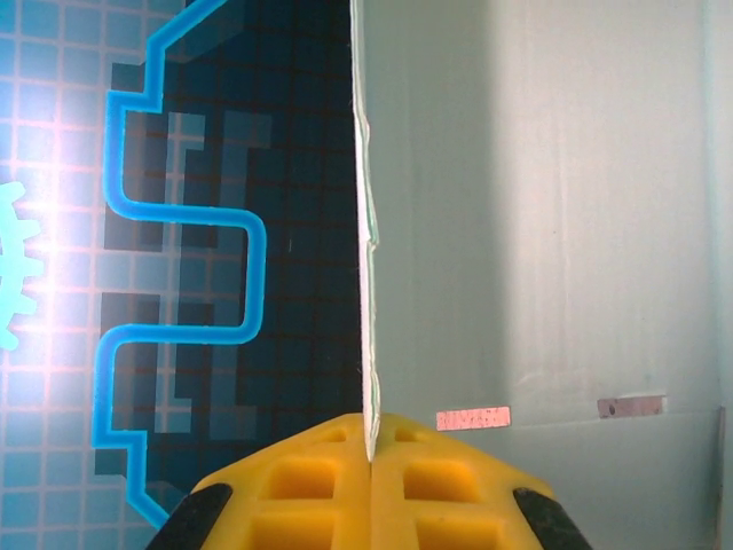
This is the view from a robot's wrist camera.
1. Does pixel (120, 89) lie beyond 90 centimeters of the camera? True or false?
False
2. What's the z-distance of pixel (88, 245) from the camera?
Roughly 41.6 centimeters
3. Pixel (71, 131) and pixel (88, 245): distance?
Roughly 10.7 centimeters
4. How far is it from pixel (118, 240) over to pixel (52, 89)?
Roughly 14.9 centimeters
5. Pixel (30, 441) is how far from the camera?
Roughly 41.3 centimeters
6. Pixel (52, 89) — depth?
Roughly 40.7 centimeters
7. dist pixel (120, 89) to pixel (251, 407)?
Roughly 32.9 centimeters
8. Could you estimate how far pixel (251, 407) is from the camera?
Roughly 44.3 centimeters
